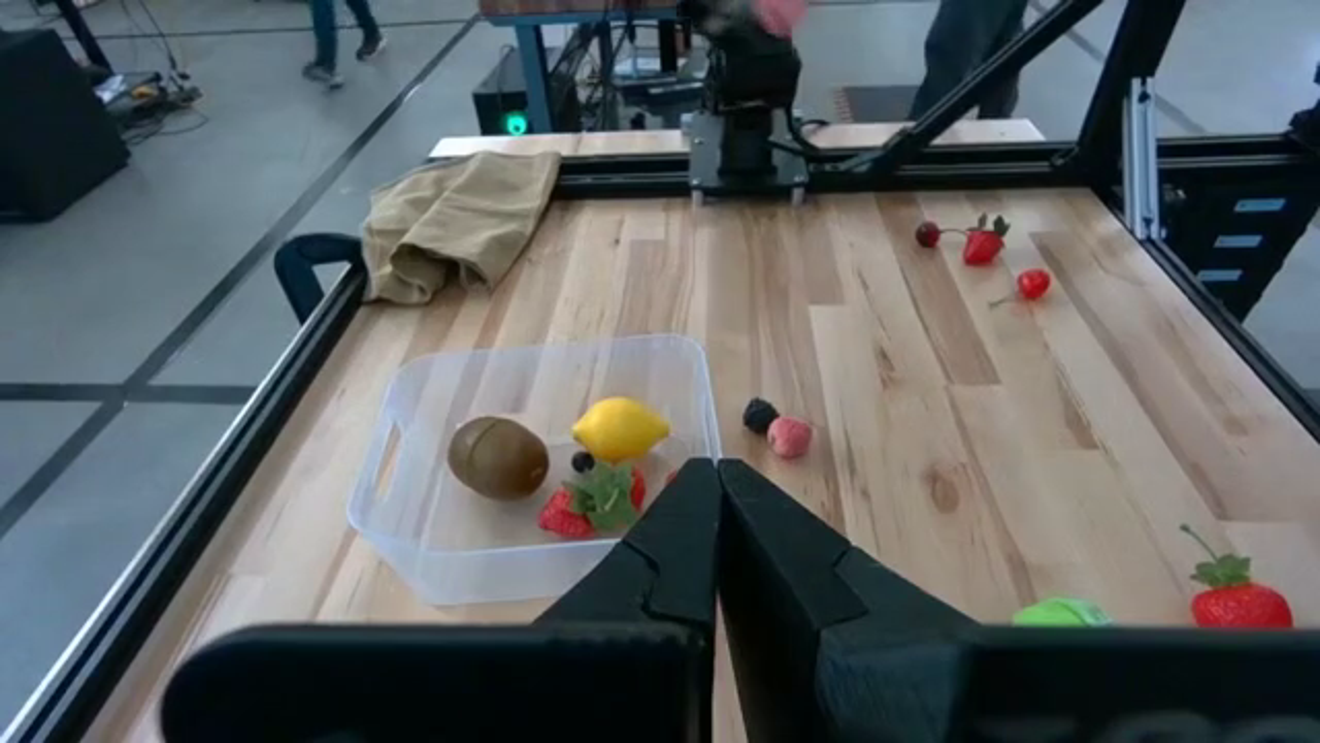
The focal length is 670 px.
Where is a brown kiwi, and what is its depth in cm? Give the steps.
Location: (498, 450)
Opposite edges: (453, 436), (542, 480)
Apparent size = √((542 - 453)² + (480 - 436)²) = 99 px
Physical size ≈ 6.3 cm
Distance = focal length · physical size / apparent size = 670 · 6.3 / 99 = 42.6 cm
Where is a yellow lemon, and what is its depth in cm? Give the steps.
Location: (621, 426)
Opposite edges: (592, 405), (645, 451)
Apparent size = √((645 - 592)² + (451 - 405)²) = 70 px
Physical size ≈ 4.6 cm
Distance = focal length · physical size / apparent size = 670 · 4.6 / 70 = 44.0 cm
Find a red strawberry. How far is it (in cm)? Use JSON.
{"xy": [562, 519], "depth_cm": 41.2}
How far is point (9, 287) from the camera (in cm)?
229.3
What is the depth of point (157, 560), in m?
0.407
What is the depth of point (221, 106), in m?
3.492
